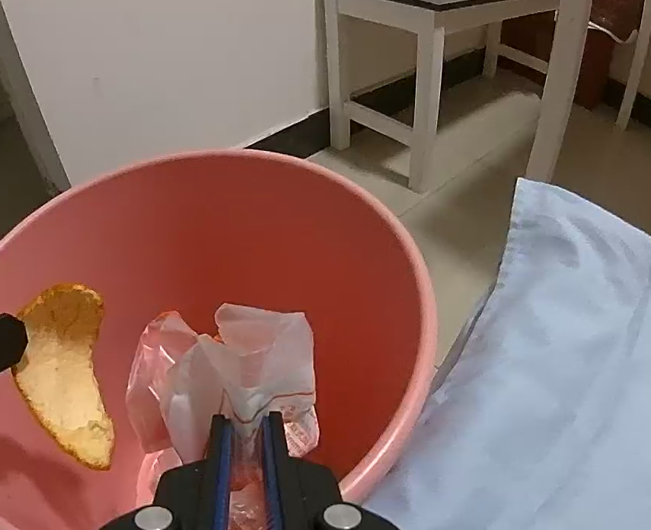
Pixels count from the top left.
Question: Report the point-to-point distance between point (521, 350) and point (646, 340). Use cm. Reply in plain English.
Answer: roughly 8.2 centimetres

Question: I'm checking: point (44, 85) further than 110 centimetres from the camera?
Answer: no

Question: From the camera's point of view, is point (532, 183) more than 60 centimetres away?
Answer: no

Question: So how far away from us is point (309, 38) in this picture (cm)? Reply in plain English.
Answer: 98.1 centimetres from the camera.

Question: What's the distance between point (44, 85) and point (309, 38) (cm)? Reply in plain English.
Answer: It comes to 59.2 centimetres.

